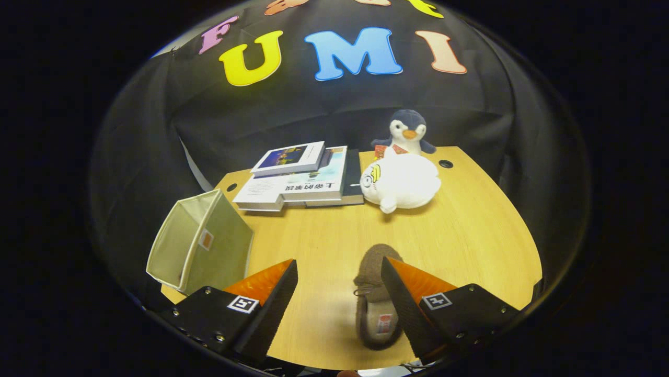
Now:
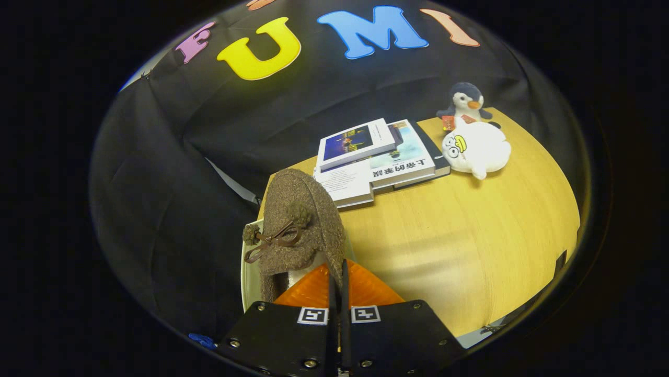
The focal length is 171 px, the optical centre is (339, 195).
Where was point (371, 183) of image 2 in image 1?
[281, 195]
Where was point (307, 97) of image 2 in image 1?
[273, 110]
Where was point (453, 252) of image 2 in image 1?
[332, 278]
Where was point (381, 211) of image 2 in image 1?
[286, 224]
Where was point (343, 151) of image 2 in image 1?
[274, 163]
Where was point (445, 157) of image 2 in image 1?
[360, 186]
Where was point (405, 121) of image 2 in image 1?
[344, 147]
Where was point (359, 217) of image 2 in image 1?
[267, 224]
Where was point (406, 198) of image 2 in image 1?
[309, 217]
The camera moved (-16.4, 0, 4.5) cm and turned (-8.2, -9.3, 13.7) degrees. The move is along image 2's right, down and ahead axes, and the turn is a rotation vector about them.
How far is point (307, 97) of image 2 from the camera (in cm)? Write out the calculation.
In image 1: (273, 110)
Lens distortion: too large to triangulate
Depth by eye ≈ 55.9 cm
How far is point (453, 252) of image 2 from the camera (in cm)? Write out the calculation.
In image 1: (332, 278)
Lens distortion: too large to triangulate
Depth by eye ≈ 28.4 cm
